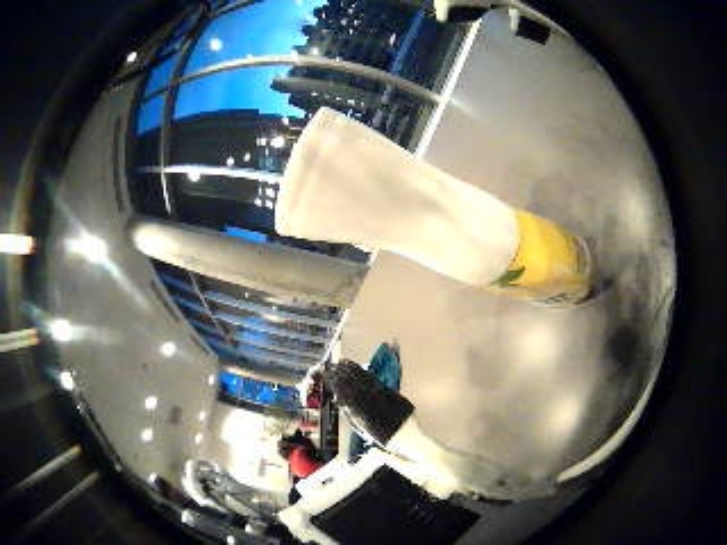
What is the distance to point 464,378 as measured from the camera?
0.668ft

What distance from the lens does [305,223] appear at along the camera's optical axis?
0.202 feet

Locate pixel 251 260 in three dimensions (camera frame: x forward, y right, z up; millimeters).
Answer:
(1601, -1167, 94)

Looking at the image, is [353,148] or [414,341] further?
[414,341]

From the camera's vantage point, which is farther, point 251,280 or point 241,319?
point 241,319

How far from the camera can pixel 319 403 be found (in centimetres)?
145.6

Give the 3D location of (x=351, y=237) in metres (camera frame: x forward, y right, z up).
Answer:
(0.068, -0.005, 0.013)

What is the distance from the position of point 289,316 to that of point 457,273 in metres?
3.72

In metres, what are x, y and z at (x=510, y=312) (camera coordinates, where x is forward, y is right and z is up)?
(0.170, 0.185, -0.055)

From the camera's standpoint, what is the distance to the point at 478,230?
6.1cm

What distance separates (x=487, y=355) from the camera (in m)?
0.18

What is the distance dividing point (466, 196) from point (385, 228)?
3.5 cm

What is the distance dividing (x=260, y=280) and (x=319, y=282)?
64.9cm

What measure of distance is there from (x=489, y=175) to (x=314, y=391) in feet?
6.90

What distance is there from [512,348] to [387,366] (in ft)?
1.08

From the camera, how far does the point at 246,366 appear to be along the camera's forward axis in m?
4.57

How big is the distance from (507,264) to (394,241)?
58 mm

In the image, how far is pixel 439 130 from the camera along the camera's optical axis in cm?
41.2

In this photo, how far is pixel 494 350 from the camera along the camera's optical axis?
17.5 centimetres

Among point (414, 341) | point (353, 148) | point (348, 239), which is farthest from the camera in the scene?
point (414, 341)

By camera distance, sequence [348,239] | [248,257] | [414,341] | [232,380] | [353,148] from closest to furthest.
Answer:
[353,148] → [348,239] → [414,341] → [248,257] → [232,380]

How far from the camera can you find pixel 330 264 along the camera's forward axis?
6.132 feet

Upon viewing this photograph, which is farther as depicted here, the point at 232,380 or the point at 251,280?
the point at 232,380
